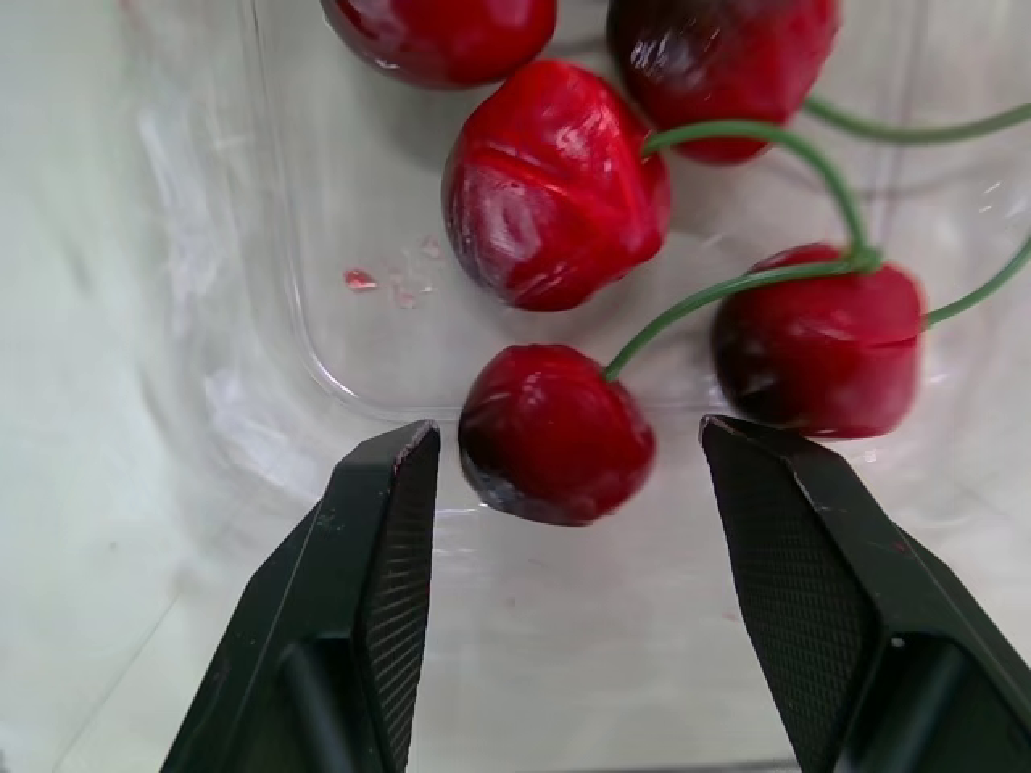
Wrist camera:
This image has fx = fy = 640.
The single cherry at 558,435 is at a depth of 9.2 cm.
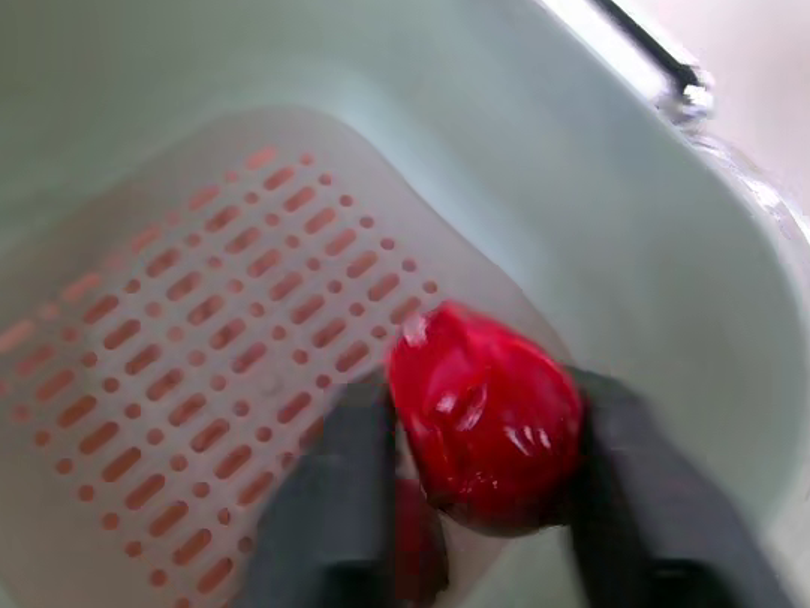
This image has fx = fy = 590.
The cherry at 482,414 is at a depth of 7.1 cm.
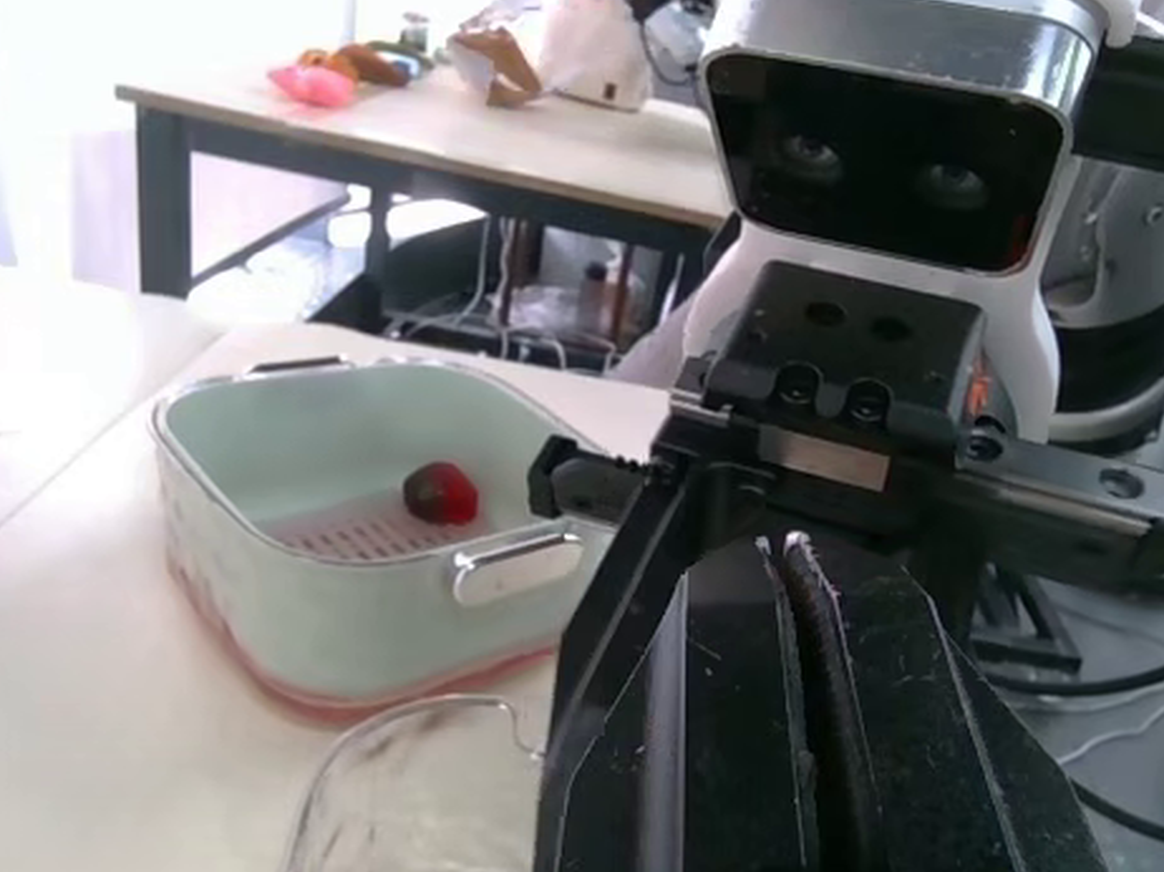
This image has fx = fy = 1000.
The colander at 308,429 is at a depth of 42.9 cm.
